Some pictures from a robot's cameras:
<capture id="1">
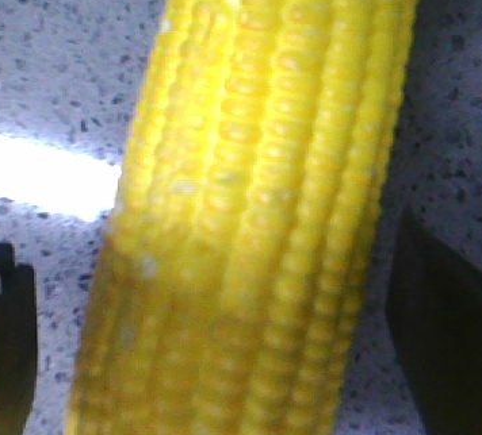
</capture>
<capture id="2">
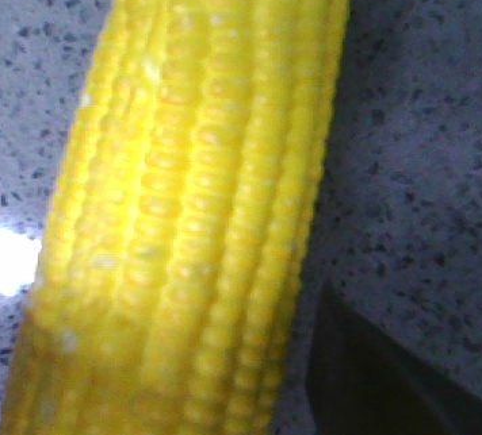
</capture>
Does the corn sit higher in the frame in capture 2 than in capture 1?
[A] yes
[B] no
B
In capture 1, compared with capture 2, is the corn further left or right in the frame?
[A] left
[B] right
B
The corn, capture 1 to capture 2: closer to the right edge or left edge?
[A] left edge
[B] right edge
A
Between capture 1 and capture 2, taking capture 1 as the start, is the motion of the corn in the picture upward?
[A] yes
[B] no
B
